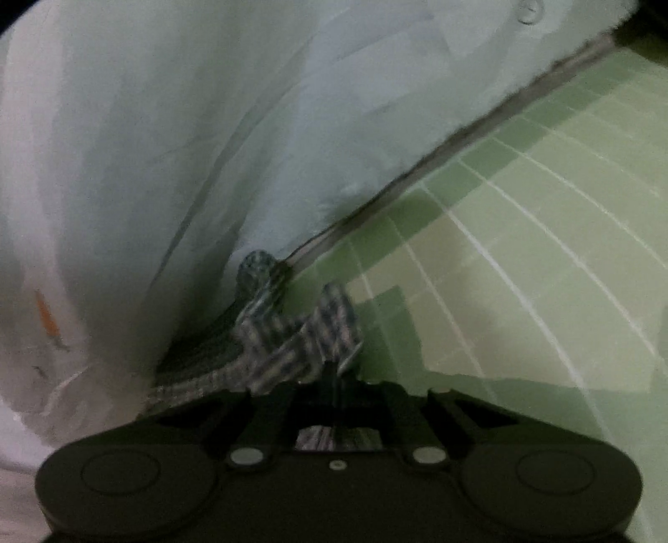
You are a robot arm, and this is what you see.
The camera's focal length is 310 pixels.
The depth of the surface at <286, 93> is 13.5 cm.
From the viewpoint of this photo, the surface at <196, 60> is 10.1 cm away.
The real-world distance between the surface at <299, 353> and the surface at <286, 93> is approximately 14.5 cm.
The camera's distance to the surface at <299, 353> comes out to 18.0 cm.
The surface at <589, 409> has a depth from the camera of 10.0 cm.
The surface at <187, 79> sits 10.6 cm from the camera.
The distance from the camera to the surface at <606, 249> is 12.8 cm.
